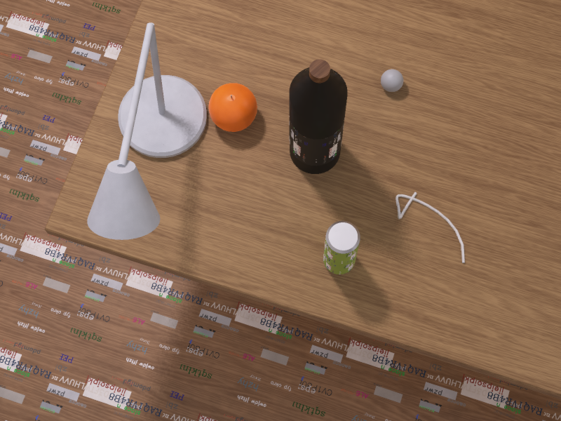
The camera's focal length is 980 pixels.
From the camera, how far is the ball at column 392, row 80, in metres?

1.69 metres

Where along the depth axis is the bottle at column 316, row 117, counting from the camera, in metres?

1.46 metres

Is the gap between the camera and the can at column 341, row 247 smaller than 2 metres? Write 1 for yes and 0 for no.

1

Which is nearest the camera out of pixel column 123, row 419 and pixel column 181, row 205?

pixel column 181, row 205

pixel column 289, row 408 further from lens than pixel column 522, row 326
Write 1 for yes and 0 for no.

1

